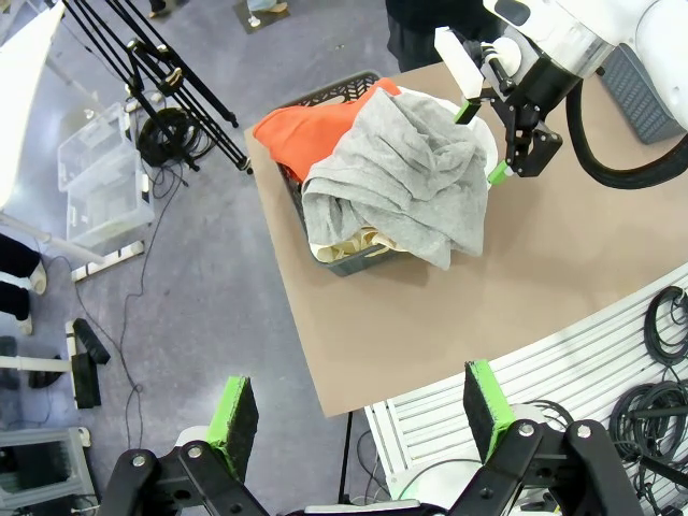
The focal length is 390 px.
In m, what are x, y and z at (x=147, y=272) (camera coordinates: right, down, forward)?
(-0.940, 0.067, 1.722)

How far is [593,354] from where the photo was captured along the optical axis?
69.5 centimetres

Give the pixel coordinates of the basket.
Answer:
(319,98)

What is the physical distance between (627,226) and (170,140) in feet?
5.54

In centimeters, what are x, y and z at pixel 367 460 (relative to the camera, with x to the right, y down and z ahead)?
(9.5, 78.6, 137.7)

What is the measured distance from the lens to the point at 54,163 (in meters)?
2.07

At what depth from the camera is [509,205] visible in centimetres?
66.1

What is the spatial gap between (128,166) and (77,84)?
0.71m

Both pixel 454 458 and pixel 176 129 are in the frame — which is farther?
pixel 176 129

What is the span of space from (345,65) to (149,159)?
113.8 centimetres

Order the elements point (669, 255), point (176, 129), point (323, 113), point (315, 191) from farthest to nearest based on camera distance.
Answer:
point (176, 129), point (669, 255), point (323, 113), point (315, 191)

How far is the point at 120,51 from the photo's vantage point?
86.96 inches

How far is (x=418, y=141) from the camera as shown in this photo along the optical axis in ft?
1.49

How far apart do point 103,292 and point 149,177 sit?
0.64 metres

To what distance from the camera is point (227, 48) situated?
6.615 feet

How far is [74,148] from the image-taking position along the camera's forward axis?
191.5 centimetres

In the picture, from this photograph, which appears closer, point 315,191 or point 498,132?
point 315,191

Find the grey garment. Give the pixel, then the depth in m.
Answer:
(404, 177), 0.475 m

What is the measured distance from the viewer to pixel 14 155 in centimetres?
94.0
